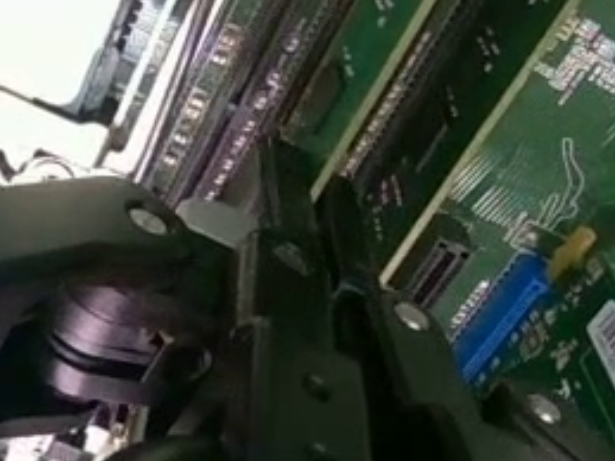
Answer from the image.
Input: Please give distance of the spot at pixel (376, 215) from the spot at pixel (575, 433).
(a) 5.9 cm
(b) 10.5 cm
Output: (a) 5.9 cm
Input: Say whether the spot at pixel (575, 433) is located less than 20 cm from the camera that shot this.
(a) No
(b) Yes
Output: (b) Yes
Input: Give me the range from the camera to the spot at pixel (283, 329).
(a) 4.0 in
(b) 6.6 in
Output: (a) 4.0 in
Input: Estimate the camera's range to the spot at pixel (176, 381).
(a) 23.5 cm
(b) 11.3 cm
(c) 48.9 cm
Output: (b) 11.3 cm
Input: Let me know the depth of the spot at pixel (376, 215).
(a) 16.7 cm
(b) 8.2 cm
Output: (a) 16.7 cm
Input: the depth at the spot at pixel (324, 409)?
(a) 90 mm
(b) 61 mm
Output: (a) 90 mm
